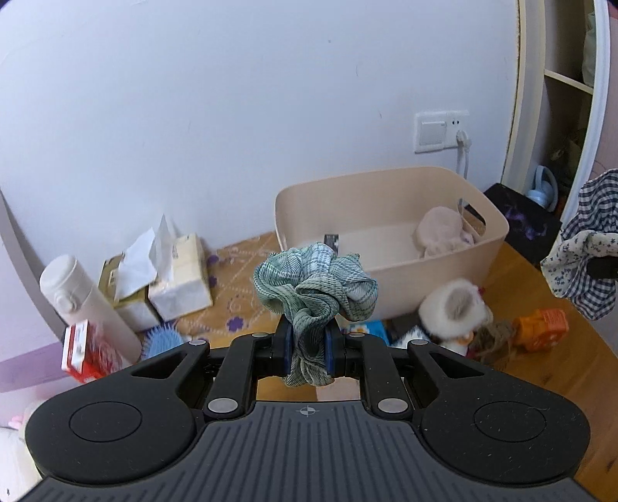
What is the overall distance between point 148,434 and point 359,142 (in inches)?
20.87

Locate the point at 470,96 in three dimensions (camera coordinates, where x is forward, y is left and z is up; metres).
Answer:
(0.517, -0.377, 0.363)

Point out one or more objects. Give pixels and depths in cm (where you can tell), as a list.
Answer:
- white plush mouse [456,313]: 26.6 cm
- beige bin [390,236]: 48.5 cm
- tabletop [576,371]
- scrunchie [315,284]: 13.6 cm

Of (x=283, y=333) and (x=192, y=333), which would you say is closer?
(x=283, y=333)

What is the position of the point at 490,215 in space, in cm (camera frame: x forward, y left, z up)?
(34.8, -25.9, 5.4)

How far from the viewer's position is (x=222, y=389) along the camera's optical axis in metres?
0.07

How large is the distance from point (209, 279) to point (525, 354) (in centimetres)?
49.8

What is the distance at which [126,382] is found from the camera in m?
0.06

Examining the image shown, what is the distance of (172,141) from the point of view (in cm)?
37.7

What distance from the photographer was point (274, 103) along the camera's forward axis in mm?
403

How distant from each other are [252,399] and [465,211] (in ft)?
1.94

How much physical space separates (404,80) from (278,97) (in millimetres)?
246

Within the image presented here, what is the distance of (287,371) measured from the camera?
0.330ft

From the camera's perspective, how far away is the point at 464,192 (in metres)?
0.40

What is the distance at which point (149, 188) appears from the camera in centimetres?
40.4

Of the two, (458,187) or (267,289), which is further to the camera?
(458,187)

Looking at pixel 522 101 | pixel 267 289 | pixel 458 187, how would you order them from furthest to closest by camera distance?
pixel 522 101 → pixel 458 187 → pixel 267 289

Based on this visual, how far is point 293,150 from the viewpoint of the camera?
463mm
